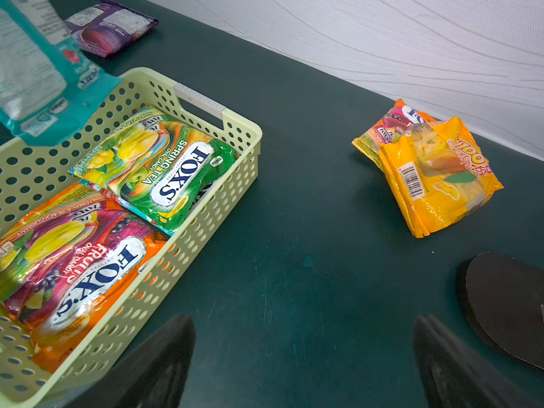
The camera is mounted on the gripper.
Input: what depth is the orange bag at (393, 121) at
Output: 39.1 centimeters.
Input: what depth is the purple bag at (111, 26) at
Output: 49.9 centimeters.
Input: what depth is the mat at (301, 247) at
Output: 31.5 centimeters.
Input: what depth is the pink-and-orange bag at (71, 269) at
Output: 26.6 centimeters.
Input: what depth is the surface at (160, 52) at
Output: 51.5 centimeters.
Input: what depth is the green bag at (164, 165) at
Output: 31.5 centimeters.
